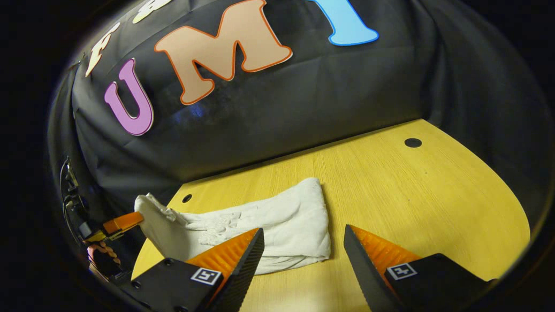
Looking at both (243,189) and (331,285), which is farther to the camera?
(243,189)

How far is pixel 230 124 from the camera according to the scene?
1.850ft

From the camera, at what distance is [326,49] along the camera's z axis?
408 mm

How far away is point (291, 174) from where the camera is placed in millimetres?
542

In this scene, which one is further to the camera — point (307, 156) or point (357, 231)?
point (307, 156)

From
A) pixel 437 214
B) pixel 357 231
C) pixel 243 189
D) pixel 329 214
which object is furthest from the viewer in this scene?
pixel 243 189

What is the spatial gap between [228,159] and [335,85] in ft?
1.626

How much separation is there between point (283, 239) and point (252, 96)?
0.453 meters

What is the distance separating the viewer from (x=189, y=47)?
1.236ft

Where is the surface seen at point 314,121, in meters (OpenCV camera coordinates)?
(0.117, -0.128, 0.534)

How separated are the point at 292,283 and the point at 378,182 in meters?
0.319

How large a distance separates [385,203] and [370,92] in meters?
0.383

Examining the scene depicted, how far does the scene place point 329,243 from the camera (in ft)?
0.843

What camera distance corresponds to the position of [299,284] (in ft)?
0.730

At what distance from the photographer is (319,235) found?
26.4 centimetres

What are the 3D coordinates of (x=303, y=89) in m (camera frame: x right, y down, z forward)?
(0.074, -0.229, 0.481)

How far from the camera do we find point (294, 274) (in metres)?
0.246

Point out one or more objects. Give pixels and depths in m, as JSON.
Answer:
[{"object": "cream trousers", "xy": [278, 225], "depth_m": 0.328}, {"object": "wooden table", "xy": [412, 198], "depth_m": 0.264}]
